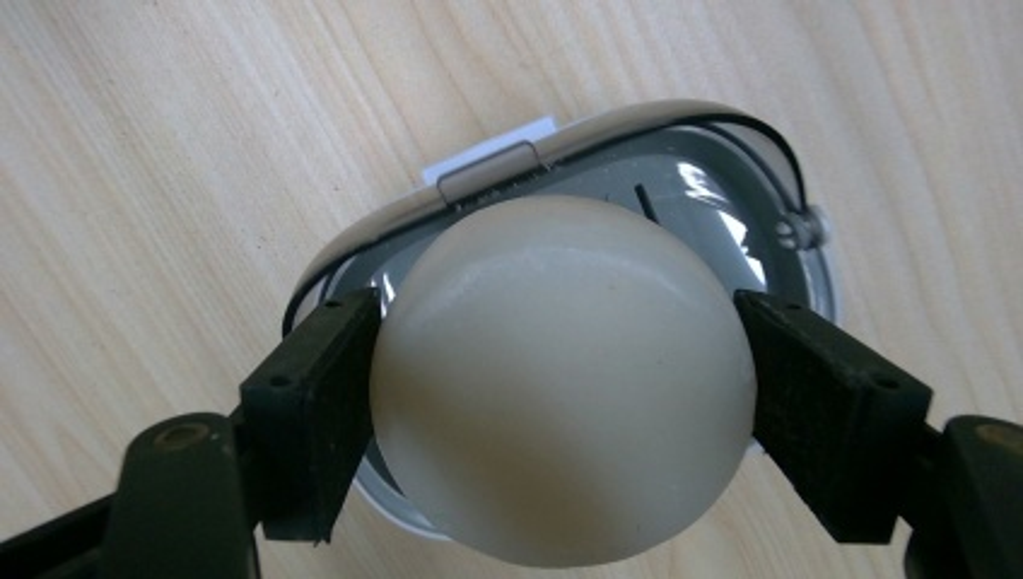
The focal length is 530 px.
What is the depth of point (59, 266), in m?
0.18
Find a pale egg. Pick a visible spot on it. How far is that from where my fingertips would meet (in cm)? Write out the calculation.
Where the fingertips would meet: at (552, 319), depth ≈ 11.2 cm
Pale egg: at (560, 382), depth ≈ 7.5 cm
Ahead = object depth - fingertip depth = 7.5 - 11.2 = -3.7 cm
Right of the fingertips ≈ -0.2 cm
Down from the fingertips ≈ 0.7 cm
Distance = √(ahead² + right² + down²) = √((-3.7)² + (-0.2)² + 0.7²) = 3.8 cm
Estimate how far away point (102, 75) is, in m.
0.17
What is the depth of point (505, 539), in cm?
8.1
